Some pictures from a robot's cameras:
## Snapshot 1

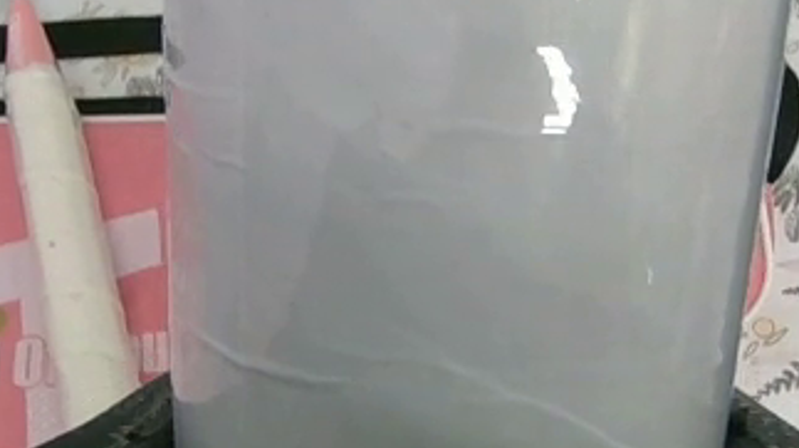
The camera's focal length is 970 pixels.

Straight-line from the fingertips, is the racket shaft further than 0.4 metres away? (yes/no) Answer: no
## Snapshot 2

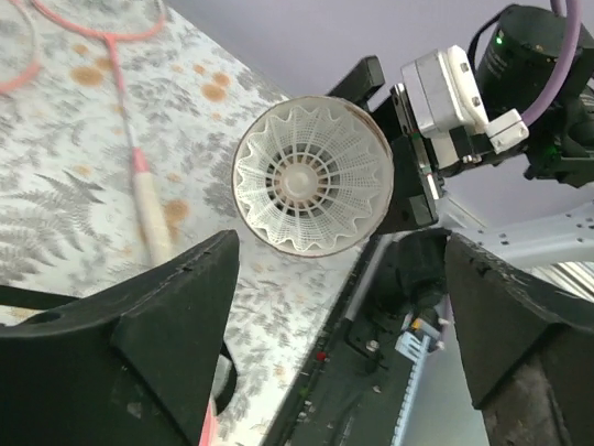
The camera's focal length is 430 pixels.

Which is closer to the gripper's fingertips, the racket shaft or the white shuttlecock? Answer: the white shuttlecock
